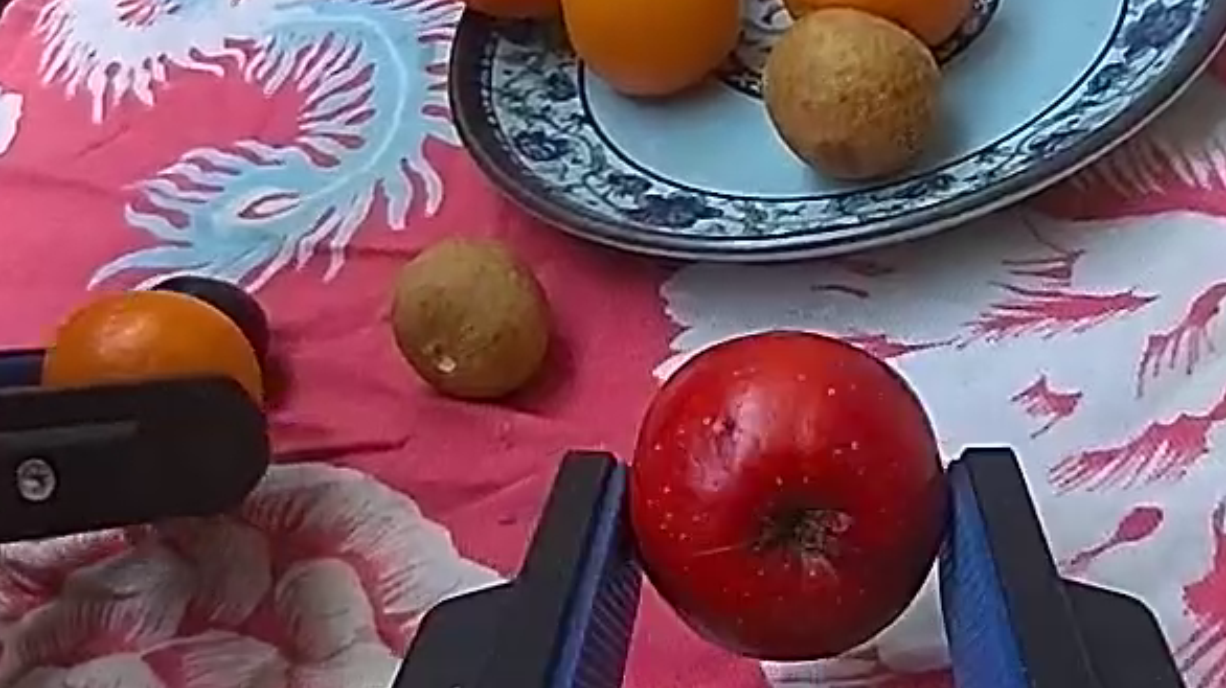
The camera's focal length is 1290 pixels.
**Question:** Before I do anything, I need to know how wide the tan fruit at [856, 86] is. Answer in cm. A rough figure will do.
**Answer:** 3 centimeters

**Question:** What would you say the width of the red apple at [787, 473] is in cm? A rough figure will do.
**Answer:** 3 centimeters

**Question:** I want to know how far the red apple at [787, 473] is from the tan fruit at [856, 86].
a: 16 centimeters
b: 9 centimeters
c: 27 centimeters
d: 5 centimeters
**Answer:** b

